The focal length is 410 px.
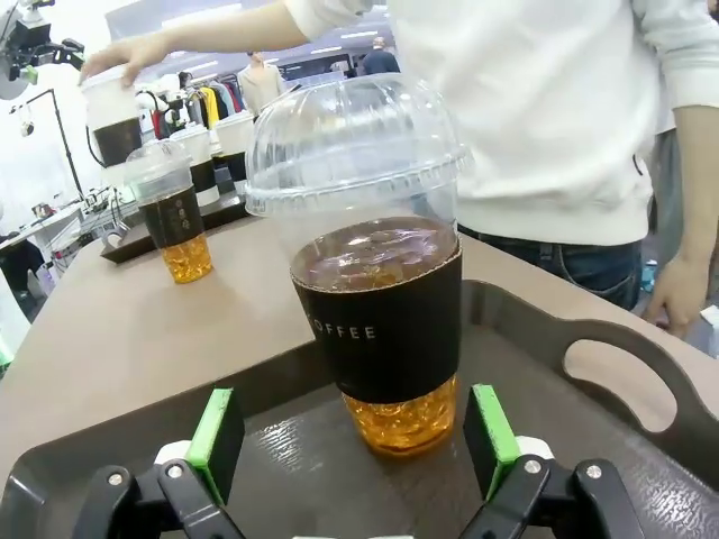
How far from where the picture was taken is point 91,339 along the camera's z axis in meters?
0.400

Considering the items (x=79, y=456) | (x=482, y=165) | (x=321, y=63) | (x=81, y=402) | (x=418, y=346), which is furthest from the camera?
(x=321, y=63)

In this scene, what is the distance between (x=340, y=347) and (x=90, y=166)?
2.841 metres

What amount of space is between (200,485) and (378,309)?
0.089 metres

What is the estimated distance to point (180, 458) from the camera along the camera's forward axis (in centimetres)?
9.2

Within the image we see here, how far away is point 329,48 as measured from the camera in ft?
19.231

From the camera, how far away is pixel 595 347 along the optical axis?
0.234 metres

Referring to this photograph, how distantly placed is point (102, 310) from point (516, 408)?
50.1cm

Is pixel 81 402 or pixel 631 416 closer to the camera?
pixel 631 416

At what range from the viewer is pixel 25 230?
1.823 meters

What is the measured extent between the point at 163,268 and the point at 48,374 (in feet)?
0.796

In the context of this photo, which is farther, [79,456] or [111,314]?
[111,314]

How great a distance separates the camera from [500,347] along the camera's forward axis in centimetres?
26.3

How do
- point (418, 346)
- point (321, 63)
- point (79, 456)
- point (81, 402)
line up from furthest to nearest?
point (321, 63) > point (81, 402) > point (79, 456) > point (418, 346)

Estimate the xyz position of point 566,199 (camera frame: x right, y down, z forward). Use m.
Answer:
(0.222, -0.087, 0.393)

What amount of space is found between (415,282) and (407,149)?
0.156 ft

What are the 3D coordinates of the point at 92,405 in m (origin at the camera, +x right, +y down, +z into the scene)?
(-0.233, 0.110, 0.288)

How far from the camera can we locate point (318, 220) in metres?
0.140

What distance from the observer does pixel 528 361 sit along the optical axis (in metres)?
0.245

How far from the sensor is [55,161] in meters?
1.979

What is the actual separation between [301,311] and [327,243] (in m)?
0.228

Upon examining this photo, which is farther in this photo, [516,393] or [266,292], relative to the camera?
[266,292]

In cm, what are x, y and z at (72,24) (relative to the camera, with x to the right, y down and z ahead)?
(-269.9, -240.2, 254.5)
